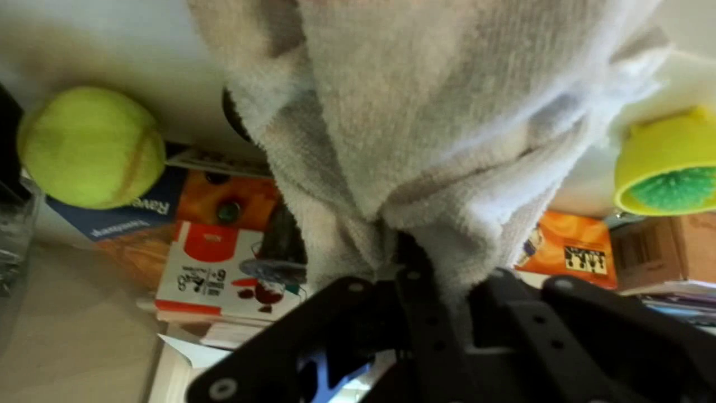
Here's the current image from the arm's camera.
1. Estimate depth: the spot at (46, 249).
Depth: 0.505 m.
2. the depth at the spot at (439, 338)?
The spot at (439, 338) sits about 0.091 m away.
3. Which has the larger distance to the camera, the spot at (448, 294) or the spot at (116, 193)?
the spot at (116, 193)
